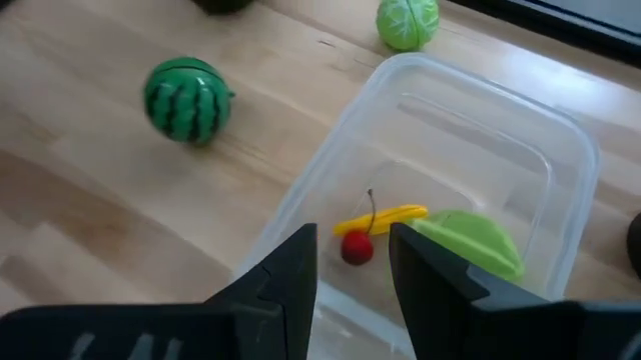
(1) I want to know how far the spot at pixel x=495, y=253 is from the camera.
Solution: approximately 16 cm
(2) which one closer to camera, the spot at pixel x=441, y=137 or the spot at pixel x=212, y=277?
Solution: the spot at pixel x=212, y=277
(3) Please tell me the depth of the small glossy red cherry at x=357, y=246 as seen from the camera.
Solution: approximately 22 cm
(4) is the spot at pixel x=65, y=176 more distant from the lens than the spot at pixel x=59, y=52
Solution: nope
(5) How far is the tupperware at x=440, y=190 to the small glossy red cherry at x=357, y=246?
Solution: approximately 8 cm
(6) How much further from the camera does the spot at pixel x=476, y=32 appear to be than the spot at pixel x=81, y=230?
Solution: approximately 6 cm
